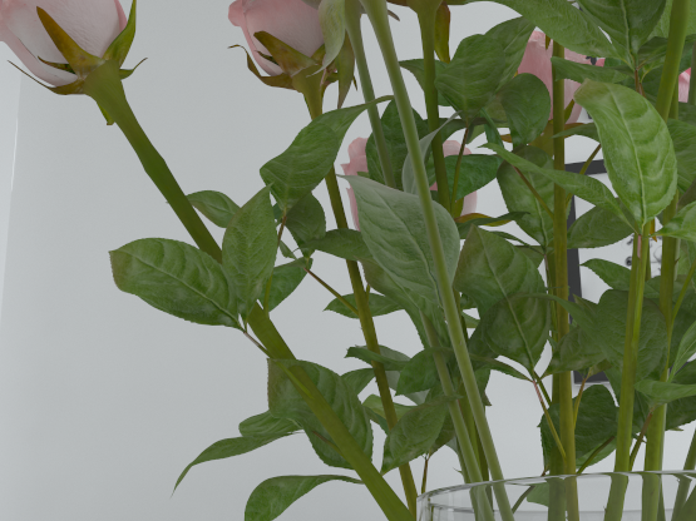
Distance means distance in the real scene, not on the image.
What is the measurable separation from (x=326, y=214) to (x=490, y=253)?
4.06 feet

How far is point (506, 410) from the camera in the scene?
1487mm

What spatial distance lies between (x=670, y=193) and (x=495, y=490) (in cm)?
12

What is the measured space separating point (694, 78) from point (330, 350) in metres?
1.16

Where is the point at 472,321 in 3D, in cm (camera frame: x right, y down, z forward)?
(6, 3, 55)

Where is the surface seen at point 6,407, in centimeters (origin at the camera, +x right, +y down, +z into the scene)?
(-53, 23, 173)

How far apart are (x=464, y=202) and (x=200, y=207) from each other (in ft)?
0.55

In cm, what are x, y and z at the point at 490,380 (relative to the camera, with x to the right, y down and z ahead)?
(19, 16, 150)

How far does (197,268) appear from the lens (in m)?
0.39

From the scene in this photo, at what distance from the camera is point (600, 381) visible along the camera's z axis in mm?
1444

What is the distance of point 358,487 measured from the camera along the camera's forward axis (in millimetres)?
1520

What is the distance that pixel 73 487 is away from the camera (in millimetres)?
1656

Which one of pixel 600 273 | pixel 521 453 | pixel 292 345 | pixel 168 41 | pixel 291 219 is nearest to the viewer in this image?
pixel 600 273

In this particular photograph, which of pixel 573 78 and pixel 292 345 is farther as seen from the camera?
pixel 292 345

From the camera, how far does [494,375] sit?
150 centimetres

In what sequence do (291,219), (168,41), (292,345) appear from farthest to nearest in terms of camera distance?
(168,41) → (292,345) → (291,219)

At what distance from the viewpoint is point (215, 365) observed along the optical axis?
1.64m

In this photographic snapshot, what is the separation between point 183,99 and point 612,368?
138 cm

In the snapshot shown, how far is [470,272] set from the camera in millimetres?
422

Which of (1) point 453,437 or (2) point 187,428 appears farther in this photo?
(2) point 187,428

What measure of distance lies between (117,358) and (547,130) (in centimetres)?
122

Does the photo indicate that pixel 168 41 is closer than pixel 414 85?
No

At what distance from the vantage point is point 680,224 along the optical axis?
334mm
